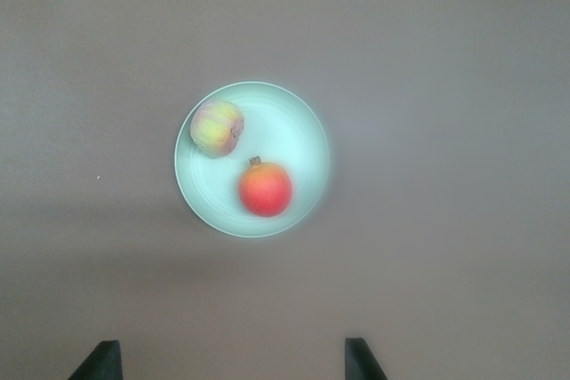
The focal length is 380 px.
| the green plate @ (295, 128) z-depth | 56.1 centimetres |
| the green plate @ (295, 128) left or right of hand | Right |
